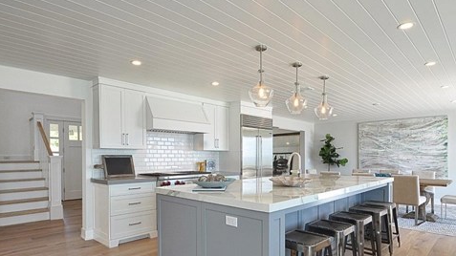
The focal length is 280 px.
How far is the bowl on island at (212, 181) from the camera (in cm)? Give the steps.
Endpoints: (195, 181), (234, 181)
Physical size ≈ 35.1 cm
Size in pixels = 234 - 195 = 39 px
Distance from the camera = focal length * physical size / size in pixels = 280 * 35.1 / 39 = 252.0 cm
